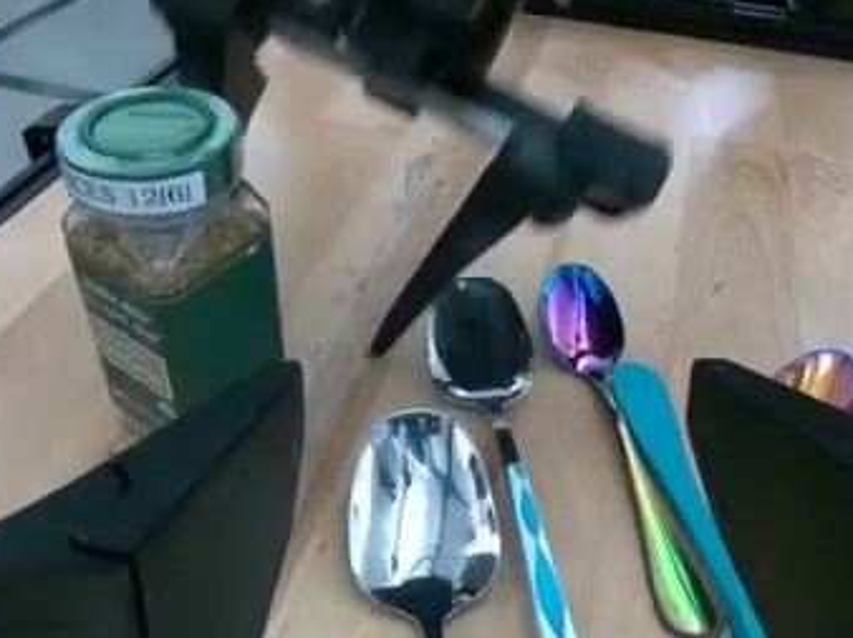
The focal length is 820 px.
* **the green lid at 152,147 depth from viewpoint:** 19 cm
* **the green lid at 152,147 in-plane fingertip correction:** left 7 cm / up 1 cm
